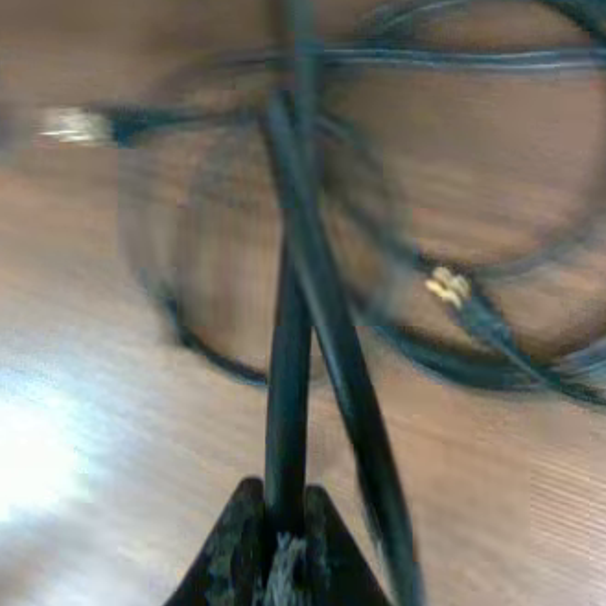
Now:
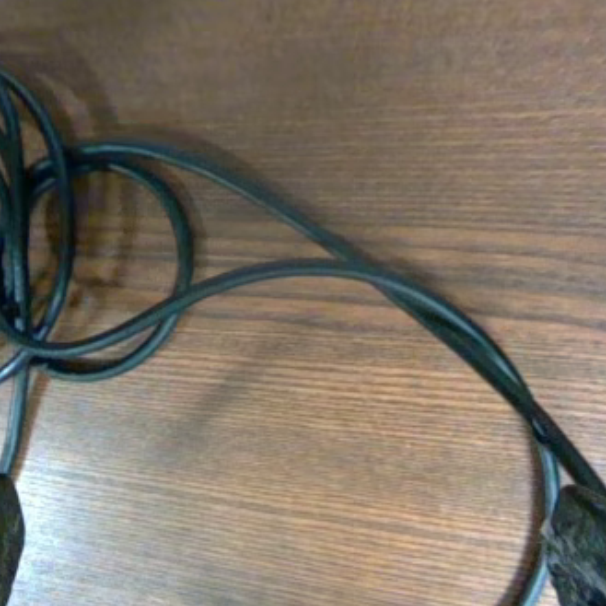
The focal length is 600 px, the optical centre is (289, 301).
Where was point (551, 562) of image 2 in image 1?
on the gripper
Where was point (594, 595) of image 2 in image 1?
on the gripper
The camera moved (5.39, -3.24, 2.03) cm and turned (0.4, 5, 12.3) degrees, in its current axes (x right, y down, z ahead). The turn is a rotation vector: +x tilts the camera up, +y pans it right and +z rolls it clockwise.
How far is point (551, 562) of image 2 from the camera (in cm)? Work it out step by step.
Match in image 1: it moves with the camera, so can't triangulate
Depth ≈ 9.6 cm
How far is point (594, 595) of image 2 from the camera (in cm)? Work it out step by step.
Match in image 1: it moves with the camera, so can't triangulate
Depth ≈ 8.3 cm
